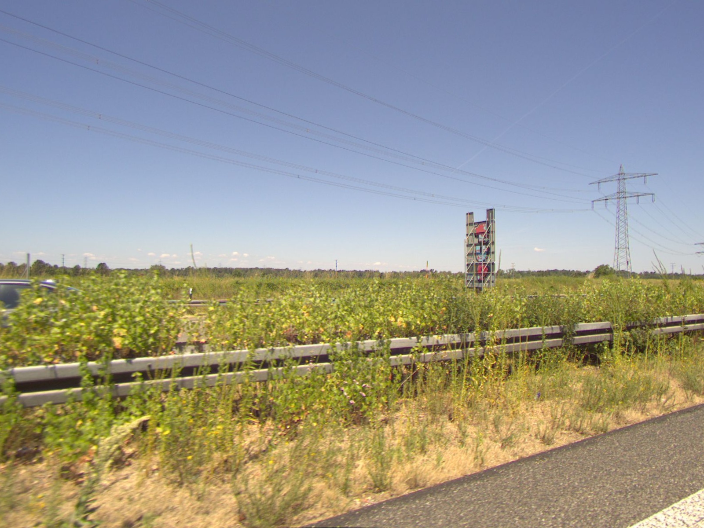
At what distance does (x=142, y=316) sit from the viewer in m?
3.73

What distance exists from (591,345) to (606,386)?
2688 mm

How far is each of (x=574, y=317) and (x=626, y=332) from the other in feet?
3.68

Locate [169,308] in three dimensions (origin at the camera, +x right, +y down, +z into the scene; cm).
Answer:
(-160, 37, 375)

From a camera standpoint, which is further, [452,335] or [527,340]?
[527,340]

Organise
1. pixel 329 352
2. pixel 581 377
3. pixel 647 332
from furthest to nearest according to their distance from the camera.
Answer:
pixel 647 332 > pixel 581 377 > pixel 329 352

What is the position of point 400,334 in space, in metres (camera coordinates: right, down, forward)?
(0.58, 0.82, 5.24)

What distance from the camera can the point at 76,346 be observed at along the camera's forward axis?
11.7 ft

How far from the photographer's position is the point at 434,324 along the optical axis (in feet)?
17.8

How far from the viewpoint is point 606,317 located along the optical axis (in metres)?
7.38

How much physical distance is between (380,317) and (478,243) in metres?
31.2

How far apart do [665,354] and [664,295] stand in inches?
47.6

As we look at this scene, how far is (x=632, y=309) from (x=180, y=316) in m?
7.48

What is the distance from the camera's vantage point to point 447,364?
4.84 metres

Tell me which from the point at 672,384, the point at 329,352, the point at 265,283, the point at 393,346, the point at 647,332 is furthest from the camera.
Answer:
the point at 265,283

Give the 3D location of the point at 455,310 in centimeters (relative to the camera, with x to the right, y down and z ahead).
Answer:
(130, 56, 551)

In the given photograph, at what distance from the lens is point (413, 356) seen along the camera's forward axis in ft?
16.3

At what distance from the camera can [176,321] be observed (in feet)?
12.6

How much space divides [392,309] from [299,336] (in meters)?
1.11

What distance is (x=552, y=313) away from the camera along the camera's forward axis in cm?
663

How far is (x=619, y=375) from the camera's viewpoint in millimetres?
5193

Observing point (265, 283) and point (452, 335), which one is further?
point (265, 283)
